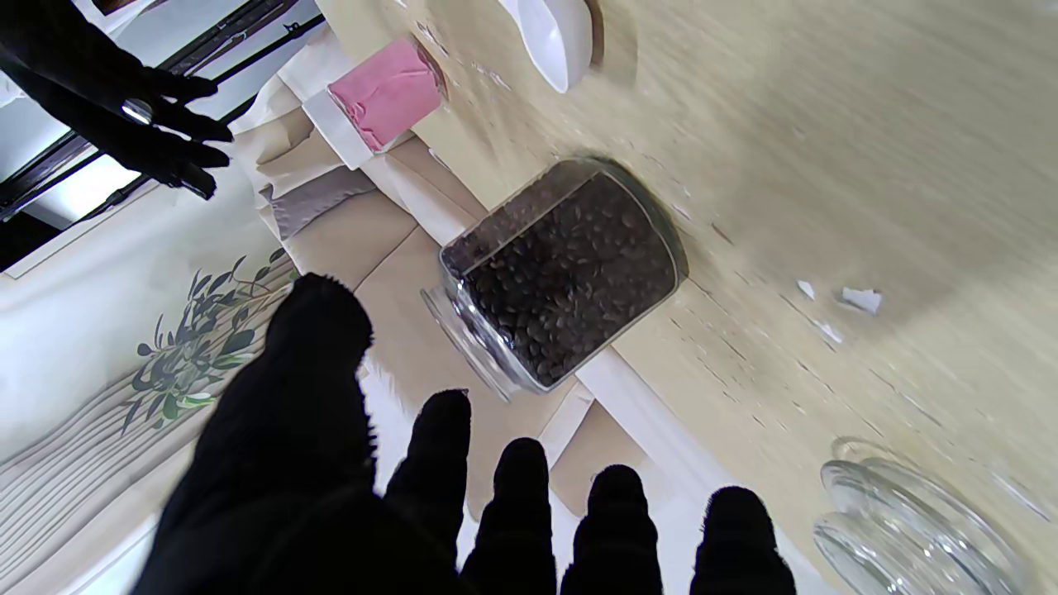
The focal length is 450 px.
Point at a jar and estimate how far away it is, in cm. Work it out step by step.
Position in the image: (563, 272)
Opposite edges: (459, 349), (654, 196)
Size in pixels = sqrt((654 - 459)^2 + (349 - 196)^2) = 248 px
True size: about 14.5 cm
Distance from the camera = focal length * true size / size in pixels = 450 * 14.5 / 248 = 26.3 cm
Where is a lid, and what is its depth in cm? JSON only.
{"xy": [909, 520], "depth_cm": 20.1}
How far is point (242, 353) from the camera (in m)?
0.683
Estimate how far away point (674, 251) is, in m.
0.266
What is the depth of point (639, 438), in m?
0.555
